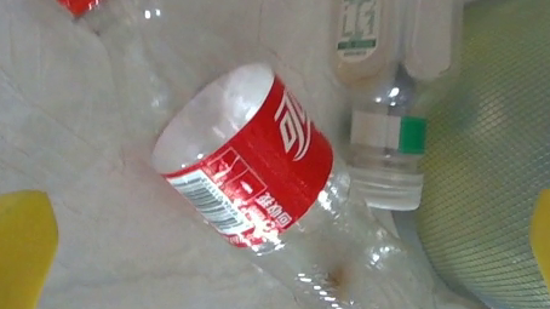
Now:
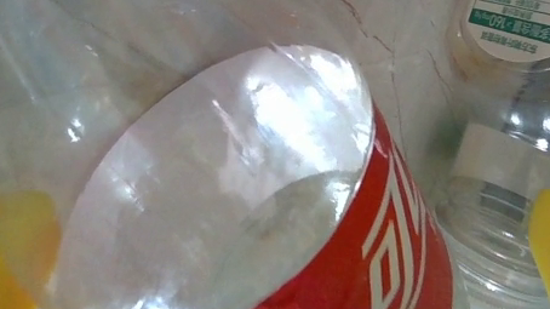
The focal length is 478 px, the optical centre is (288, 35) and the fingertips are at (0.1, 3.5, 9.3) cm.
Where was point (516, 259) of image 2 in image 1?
[394, 168]
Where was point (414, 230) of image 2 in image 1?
[302, 122]
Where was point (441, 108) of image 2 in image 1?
[341, 107]
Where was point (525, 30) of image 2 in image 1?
[359, 45]
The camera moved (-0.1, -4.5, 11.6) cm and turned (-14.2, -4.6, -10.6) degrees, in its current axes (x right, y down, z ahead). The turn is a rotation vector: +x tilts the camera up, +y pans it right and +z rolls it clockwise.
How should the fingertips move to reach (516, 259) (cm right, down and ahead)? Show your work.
In image 1: (394, 168)
Lens distortion: small
Without the rotation = (394, 168) rotated by (14.2, 4.6, 10.6) degrees = (415, 68)
Parallax in y = 68 − 259 = -191 px
Pixels from centre = 68 − 35 = 33 px
Depth = (focal length × move down − pixels from centre × move ahead) / parallax = (478 × (-4.5) − 33 × 11.6) / (-191) = (-2151 − 382.8) / (-191) = -2533.8 / (-191) = 13.3 cm
Right of the camera ≈ 6.4 cm
Down from the camera ≈ 6.3 cm
From the fingertips = (right, down, depth) − fingertips = (6.4, 6.3, 13.3) − (0.1, 3.5, 9.3) = (6.3, 2.8, 4.0) cm
Between the fingers? no
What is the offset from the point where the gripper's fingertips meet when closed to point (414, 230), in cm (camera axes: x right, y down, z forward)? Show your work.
In image 1: (302, 122)
Lens distortion: small
Without the rotation = (302, 122) rotated by (14.2, 4.6, 10.6) degrees = (335, 8)
Parallax in y = 8 − 230 = -222 px
Pixels from centre = 8 − 35 = -27 px
Depth = (focal length × move down − pixels from centre × move ahead) / parallax = (478 × (-4.5) − (-27) × 11.6) / (-222) = (-2151 − (-313.2)) / (-222) = -1837.8 / (-222) = 8.3 cm
Right of the camera = (x − centre x) × depth / focal length = (414 − 288) × 8.3 / 478 = 2.2 cm
Down from the camera = (y − centre y) × depth / focal length = (230 − 35) × 8.3 / 478 = 3.4 cm
From the fingertips = (right, down, depth) − fingertips = (2.2, 3.4, 8.3) − (0.1, 3.5, 9.3) = (2.1, -0.1, -1.0) cm
Between the fingers? maybe
